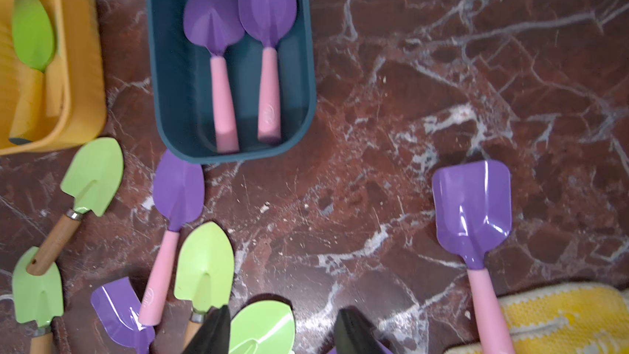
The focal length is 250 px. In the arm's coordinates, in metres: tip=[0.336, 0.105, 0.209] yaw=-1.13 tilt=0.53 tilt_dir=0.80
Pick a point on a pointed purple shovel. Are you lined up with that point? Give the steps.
Pointed purple shovel: at (214, 30)
Going straight down, the gripper lands at: (317, 229)
Offset right in the image ≈ -0.119 m
Offset up in the image ≈ 0.215 m
Image right, in the arm's axes = (cos(yaw), sin(yaw)) = (cos(-1.13), sin(-1.13)) = (0.427, -0.904)
Image up, in the arm's axes = (-sin(yaw), cos(yaw)) = (0.904, 0.427)
Move = offset right * image right + offset up * image up = -0.119 * (0.427, -0.904) + 0.215 * (0.904, 0.427) = (0.144, 0.199) m
Target = tip + move = (0.336, 0.105) + (0.144, 0.199) = (0.480, 0.304) m
Length of the move = sqrt(0.144^2 + 0.199^2) = 0.246 m
Lined up (within 0.02 m)? 0.246 >= 0.02, so no
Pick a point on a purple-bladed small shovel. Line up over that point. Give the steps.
Purple-bladed small shovel: at (179, 190)
Going straight down, the gripper lands at: (317, 229)
Offset right in the image ≈ -0.174 m
Offset up in the image ≈ 0.040 m
Image right, in the arm's axes = (cos(yaw), sin(yaw)) = (cos(-1.13), sin(-1.13)) = (0.427, -0.904)
Image up, in the arm's axes = (-sin(yaw), cos(yaw)) = (0.904, 0.427)
Move = offset right * image right + offset up * image up = -0.174 * (0.427, -0.904) + 0.040 * (0.904, 0.427) = (-0.038, 0.174) m
Target = tip + move = (0.336, 0.105) + (-0.038, 0.174) = (0.298, 0.279) m
Length of the move = sqrt((-0.038)^2 + 0.174^2) = 0.178 m
Lined up already (within 0.02 m)? 0.178 >= 0.02, so no
